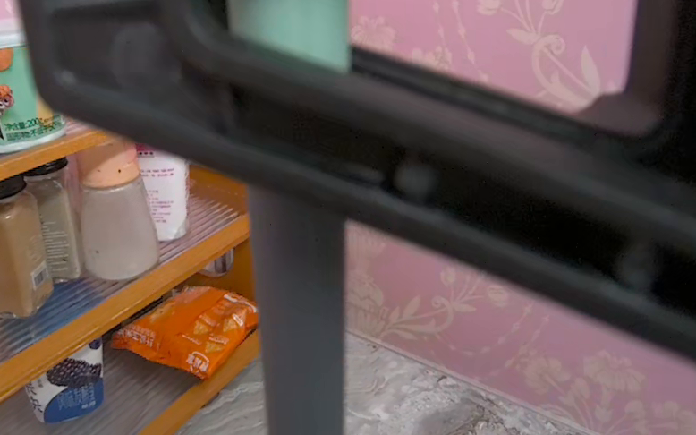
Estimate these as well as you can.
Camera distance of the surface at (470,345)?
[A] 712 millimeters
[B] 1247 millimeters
[A] 712 millimeters
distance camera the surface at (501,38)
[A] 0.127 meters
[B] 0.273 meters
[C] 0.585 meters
[C] 0.585 meters
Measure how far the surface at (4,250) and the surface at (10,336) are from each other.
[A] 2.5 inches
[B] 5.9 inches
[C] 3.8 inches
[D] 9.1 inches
[A] 2.5 inches
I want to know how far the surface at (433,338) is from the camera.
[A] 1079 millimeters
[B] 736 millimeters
[B] 736 millimeters
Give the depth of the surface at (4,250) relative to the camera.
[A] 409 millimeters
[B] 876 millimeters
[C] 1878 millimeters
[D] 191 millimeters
[A] 409 millimeters
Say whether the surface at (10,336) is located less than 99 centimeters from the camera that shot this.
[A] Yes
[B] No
[A] Yes
